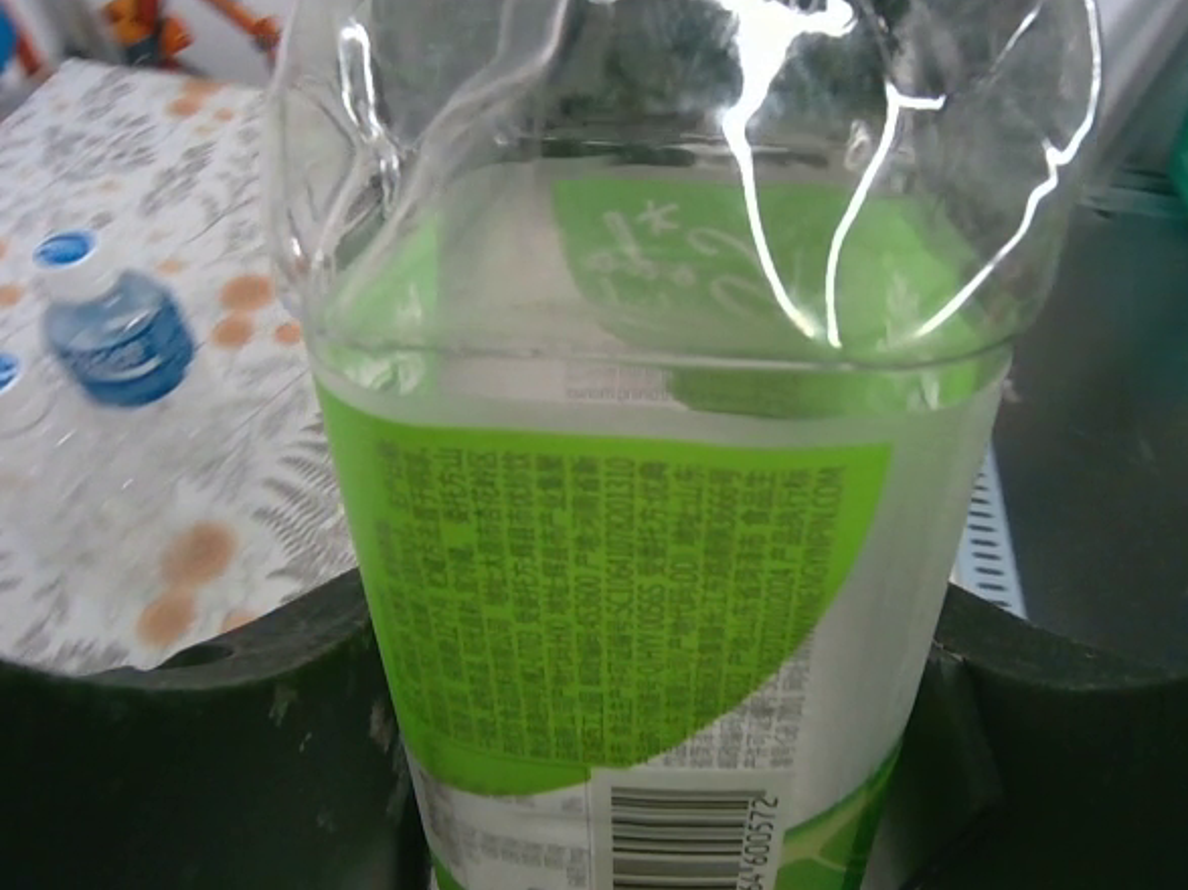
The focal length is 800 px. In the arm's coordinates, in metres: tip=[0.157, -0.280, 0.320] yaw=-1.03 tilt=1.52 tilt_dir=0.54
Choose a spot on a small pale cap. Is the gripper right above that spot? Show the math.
Small pale cap: at (61, 251)
Going straight down, the gripper lands at: (600, 821)
Offset right in the image: about -0.277 m
Offset up in the image: about 0.212 m
Image right, in the arm's axes = (cos(yaw), sin(yaw)) = (cos(-1.03), sin(-1.03)) = (0.515, -0.857)
Image up, in the arm's axes = (-sin(yaw), cos(yaw)) = (0.857, 0.515)
Move = offset right * image right + offset up * image up = -0.277 * (0.515, -0.857) + 0.212 * (0.857, 0.515) = (0.039, 0.347) m
Target = tip + move = (0.157, -0.280) + (0.039, 0.347) = (0.196, 0.067) m
Length of the move = sqrt(0.039^2 + 0.347^2) = 0.349 m
Lined up (within 0.02 m)? 0.349 >= 0.02, so no
